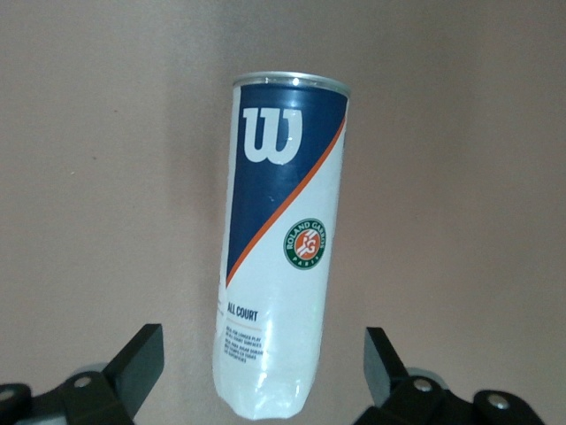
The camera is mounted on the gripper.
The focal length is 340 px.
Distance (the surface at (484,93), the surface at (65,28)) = 32 centimeters
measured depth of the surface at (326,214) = 20 centimeters
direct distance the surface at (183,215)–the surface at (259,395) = 14 centimeters
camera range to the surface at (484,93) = 28 centimeters
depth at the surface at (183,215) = 26 centimeters
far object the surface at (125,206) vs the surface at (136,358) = the surface at (125,206)
